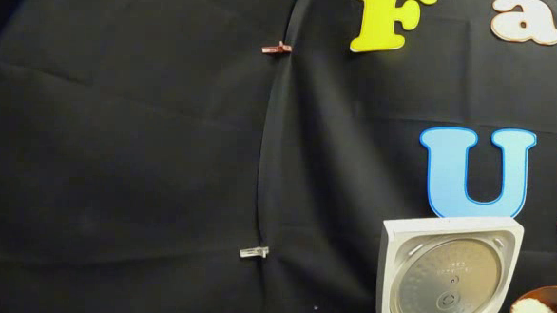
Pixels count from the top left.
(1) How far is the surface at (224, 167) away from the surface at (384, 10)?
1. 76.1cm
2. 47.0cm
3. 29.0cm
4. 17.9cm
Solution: 1
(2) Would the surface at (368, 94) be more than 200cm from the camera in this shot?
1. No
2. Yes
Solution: 1
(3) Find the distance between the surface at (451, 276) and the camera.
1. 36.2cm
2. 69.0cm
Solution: 1
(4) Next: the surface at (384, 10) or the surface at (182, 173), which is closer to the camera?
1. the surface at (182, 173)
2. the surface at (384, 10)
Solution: 1
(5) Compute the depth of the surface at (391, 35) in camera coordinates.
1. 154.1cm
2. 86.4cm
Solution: 2
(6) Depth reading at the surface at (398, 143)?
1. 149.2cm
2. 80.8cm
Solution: 2
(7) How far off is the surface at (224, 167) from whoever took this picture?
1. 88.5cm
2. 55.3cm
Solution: 1
